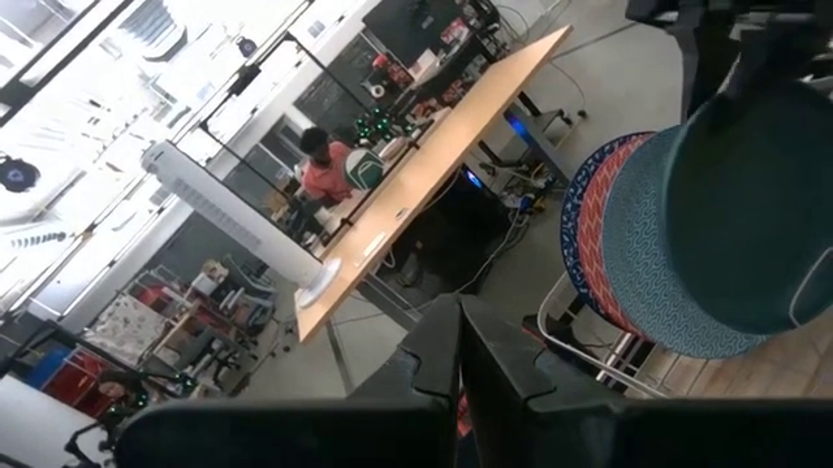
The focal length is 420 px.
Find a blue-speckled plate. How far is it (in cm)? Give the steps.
Position in the image: (660, 310)
Edge pixels: (626, 163), (707, 357)
Size in the image = sqrt((707 - 626)**2 + (357 - 163)**2) = 210 px
Real size ~ 18.5 cm
Depth = focal length * real size / size in the image = 420 * 18.5 / 210 = 37.0 cm
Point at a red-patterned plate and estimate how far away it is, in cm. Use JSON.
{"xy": [591, 219], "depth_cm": 37.8}
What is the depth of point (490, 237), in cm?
257.6
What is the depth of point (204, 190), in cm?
169.0
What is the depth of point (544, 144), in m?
2.21
